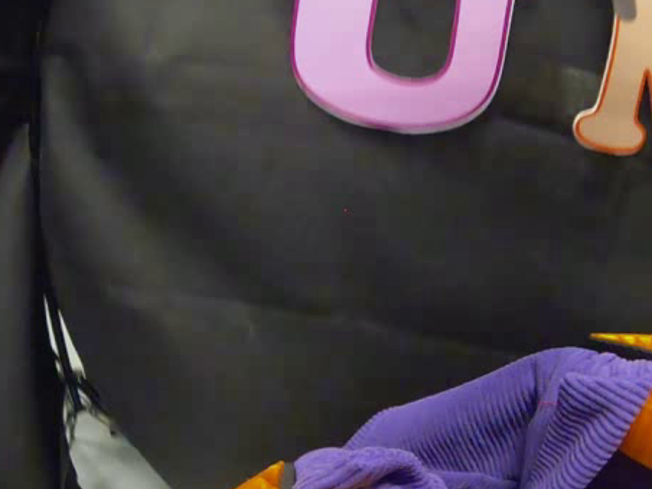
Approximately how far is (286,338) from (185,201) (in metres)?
0.241

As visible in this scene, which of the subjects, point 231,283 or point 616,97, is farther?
point 231,283

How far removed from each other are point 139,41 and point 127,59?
1.25 inches

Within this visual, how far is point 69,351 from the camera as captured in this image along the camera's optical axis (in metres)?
0.686

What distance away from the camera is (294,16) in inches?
19.10

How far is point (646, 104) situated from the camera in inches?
16.93

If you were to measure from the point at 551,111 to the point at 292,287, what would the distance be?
39.9 cm

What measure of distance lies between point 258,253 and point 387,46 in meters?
0.321

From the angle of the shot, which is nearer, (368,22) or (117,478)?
(368,22)

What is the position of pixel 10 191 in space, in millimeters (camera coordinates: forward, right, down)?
(528, -434, -87)

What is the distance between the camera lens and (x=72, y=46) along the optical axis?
0.514 meters

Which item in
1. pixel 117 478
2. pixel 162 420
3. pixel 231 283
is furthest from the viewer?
pixel 117 478

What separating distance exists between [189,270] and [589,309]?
1.776ft

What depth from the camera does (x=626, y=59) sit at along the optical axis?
0.413 metres

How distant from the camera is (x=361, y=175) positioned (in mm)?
525

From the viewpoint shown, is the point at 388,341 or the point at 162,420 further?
the point at 162,420

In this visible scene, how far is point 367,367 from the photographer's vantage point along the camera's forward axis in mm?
598

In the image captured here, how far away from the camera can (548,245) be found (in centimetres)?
52.5

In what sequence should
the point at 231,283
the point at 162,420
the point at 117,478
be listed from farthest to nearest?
the point at 117,478 > the point at 162,420 > the point at 231,283

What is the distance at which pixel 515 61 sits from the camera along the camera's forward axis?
456 mm

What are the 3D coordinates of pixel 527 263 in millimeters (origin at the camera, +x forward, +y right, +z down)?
(536, 251, 25)

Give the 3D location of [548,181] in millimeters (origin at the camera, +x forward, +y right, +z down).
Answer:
(499, 265, -86)

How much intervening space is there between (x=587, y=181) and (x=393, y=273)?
275mm
